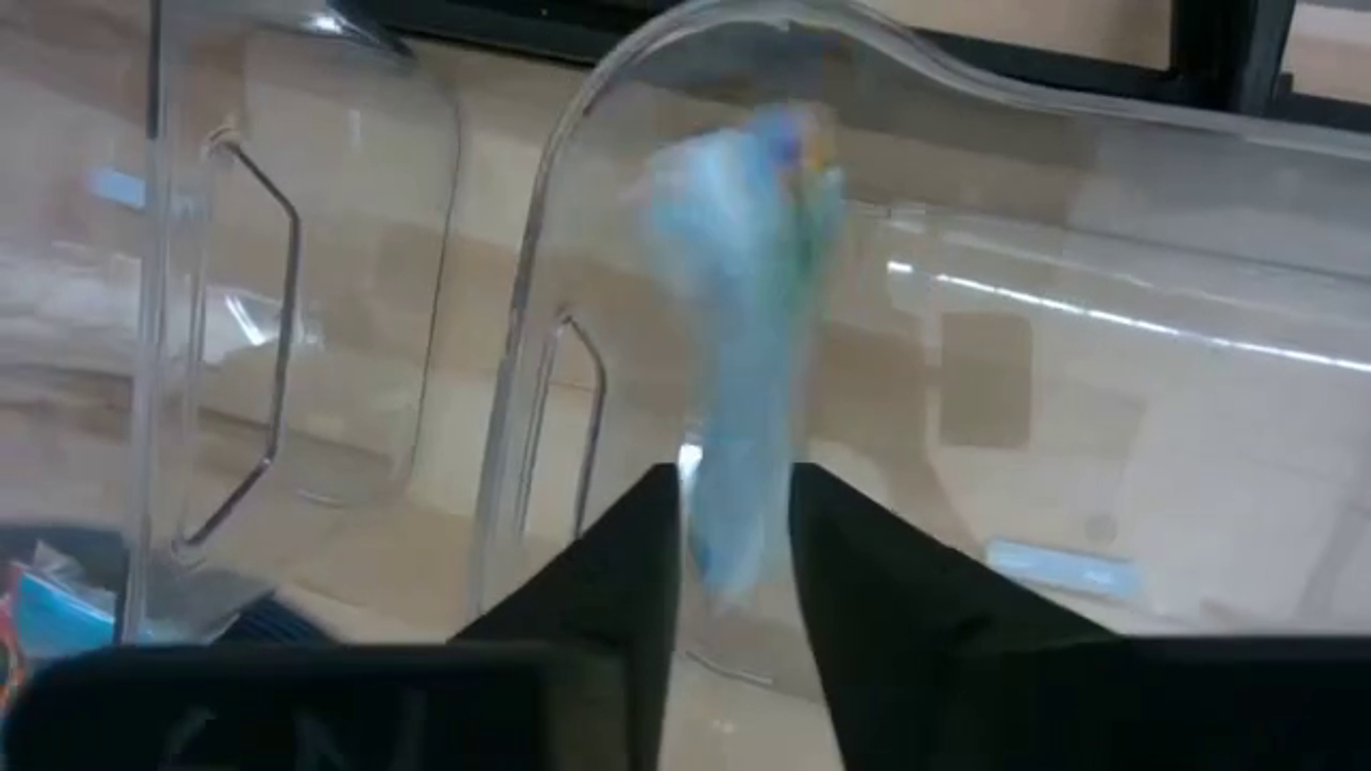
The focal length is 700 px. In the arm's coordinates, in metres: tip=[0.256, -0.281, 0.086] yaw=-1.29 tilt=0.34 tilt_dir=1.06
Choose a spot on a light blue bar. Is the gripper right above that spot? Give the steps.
Light blue bar: at (1074, 570)
Where the gripper would land: (795, 408)
Gap right in the image ≈ 0.075 m
Gap up in the image ≈ -0.042 m
Image right, in the arm's axes = (cos(yaw), sin(yaw)) = (cos(-1.29), sin(-1.29)) = (0.277, -0.961)
Image up, in the arm's axes = (-sin(yaw), cos(yaw)) = (0.961, 0.277)
Move = gap right × image right + gap up × image up = 0.075 × (0.277, -0.961) + (-0.042) × (0.961, 0.277) = (-0.020, -0.084) m
Target = tip + move = (0.256, -0.281) + (-0.020, -0.084) = (0.236, -0.365) m
Distance to move = √((-0.020)² + (-0.084)²) = 0.086 m
Lined up (within 0.02 m)? 0.086 ≥ 0.02, so no
